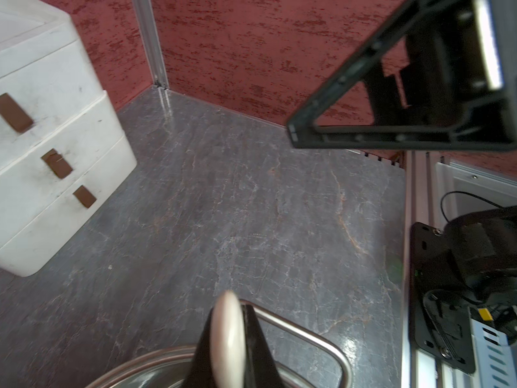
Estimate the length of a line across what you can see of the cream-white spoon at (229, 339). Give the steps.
Real size ≈ 1.2 cm
Edge pixels: (209, 339), (245, 339)
Size in the image = 245 - 209 = 36 px
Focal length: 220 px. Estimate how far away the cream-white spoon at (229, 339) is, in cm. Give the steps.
Distance from the camera = focal length × real size / size in the image = 220 × 1.2 / 36 = 7.3 cm
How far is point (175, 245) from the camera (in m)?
0.38
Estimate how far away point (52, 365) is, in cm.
27.9
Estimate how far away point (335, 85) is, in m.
0.10
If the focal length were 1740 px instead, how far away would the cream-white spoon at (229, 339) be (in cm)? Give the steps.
Distance from the camera = focal length × real size / size in the image = 1740 × 1.2 / 36 = 58.0 cm
